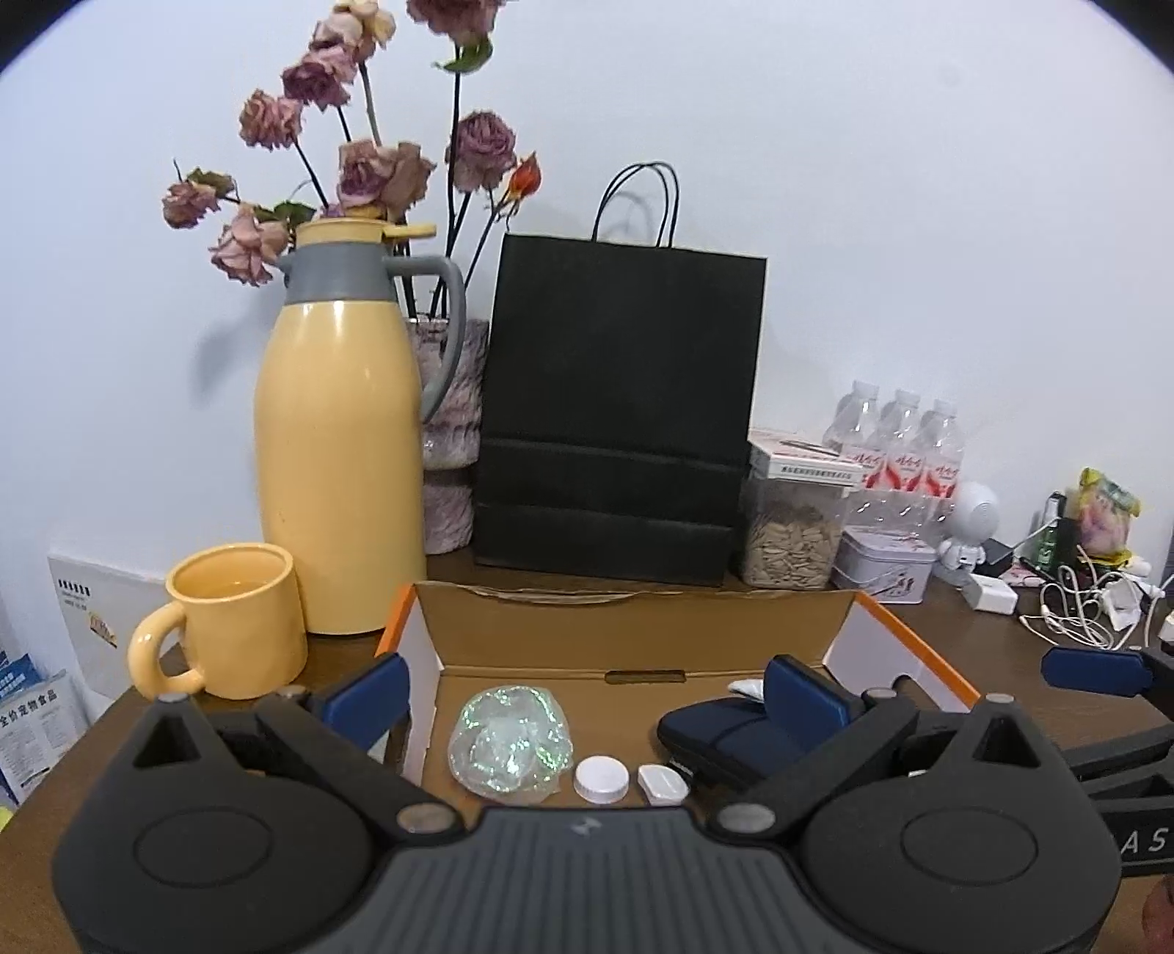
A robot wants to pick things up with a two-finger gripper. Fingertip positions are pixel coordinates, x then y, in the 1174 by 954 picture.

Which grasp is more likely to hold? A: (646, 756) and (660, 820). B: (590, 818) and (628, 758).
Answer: B

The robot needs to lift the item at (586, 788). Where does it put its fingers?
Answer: [[599, 741], [606, 831]]

